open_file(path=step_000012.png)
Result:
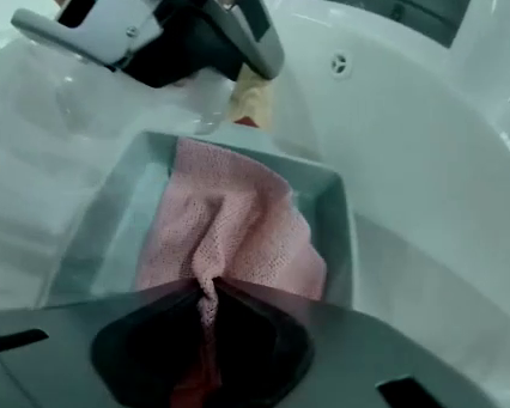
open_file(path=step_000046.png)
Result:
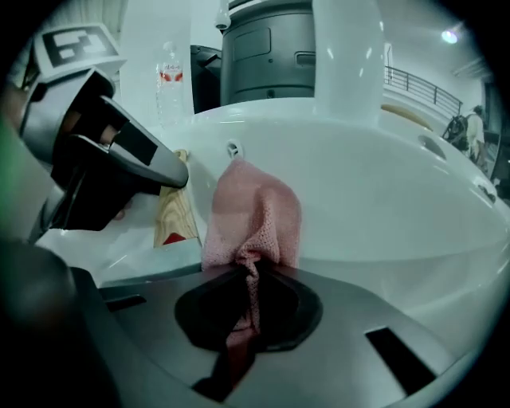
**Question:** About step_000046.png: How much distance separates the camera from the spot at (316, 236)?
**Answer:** 0.085 m, roughly.

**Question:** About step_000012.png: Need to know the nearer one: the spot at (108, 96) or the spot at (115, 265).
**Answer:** Pretty sure it's the spot at (115, 265).

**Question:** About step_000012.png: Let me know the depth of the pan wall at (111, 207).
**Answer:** The depth is 0.096 m.

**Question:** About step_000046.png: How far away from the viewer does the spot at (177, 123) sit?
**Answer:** About 0.236 m from the camera.

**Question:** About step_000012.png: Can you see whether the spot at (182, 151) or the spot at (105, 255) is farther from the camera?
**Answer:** The spot at (182, 151) is further.

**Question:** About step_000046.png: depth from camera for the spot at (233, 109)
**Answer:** Roughly 0.199 m from the viewpoint.

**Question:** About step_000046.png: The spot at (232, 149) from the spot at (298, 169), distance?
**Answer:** Roughly 0.073 m in a straight line.

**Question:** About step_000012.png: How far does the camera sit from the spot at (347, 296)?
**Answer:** The depth is 0.096 m.

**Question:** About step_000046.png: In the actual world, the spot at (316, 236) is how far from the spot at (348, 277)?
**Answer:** Best guess: 0.043 m.

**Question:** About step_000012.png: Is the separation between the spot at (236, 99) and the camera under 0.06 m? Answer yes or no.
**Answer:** No

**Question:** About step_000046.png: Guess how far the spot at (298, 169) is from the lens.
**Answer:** Maybe 0.082 m.

